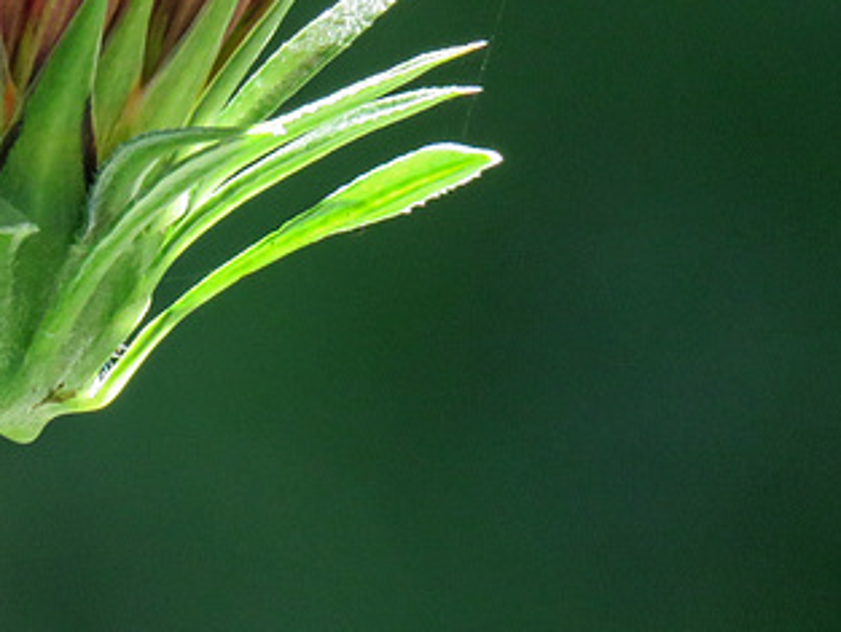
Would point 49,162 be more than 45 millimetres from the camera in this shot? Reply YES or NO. YES
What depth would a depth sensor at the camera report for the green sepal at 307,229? 111 millimetres
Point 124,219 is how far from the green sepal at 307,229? 8 millimetres
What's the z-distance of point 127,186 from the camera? 108 millimetres
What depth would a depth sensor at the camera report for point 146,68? 110 millimetres
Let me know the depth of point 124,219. 106 millimetres
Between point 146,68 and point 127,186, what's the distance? 4 millimetres
